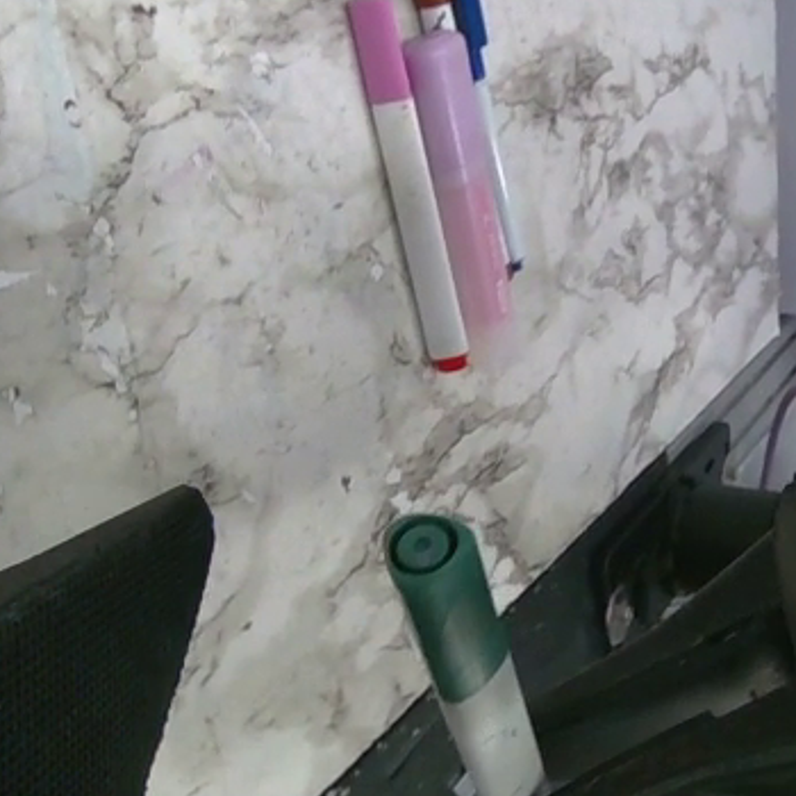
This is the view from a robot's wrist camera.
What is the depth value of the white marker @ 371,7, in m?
Measured from the camera, the white marker @ 371,7 is 0.282 metres away.
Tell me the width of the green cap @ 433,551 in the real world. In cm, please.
The width of the green cap @ 433,551 is 1.1 centimetres.
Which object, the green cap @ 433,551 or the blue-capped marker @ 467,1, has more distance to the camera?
Comparing how far the green cap @ 433,551 and the blue-capped marker @ 467,1 are from the camera, the farther is the blue-capped marker.
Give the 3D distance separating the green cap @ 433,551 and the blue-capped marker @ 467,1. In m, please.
The blue-capped marker @ 467,1 lies at a distance from the green cap @ 433,551 of about 0.241 metres.
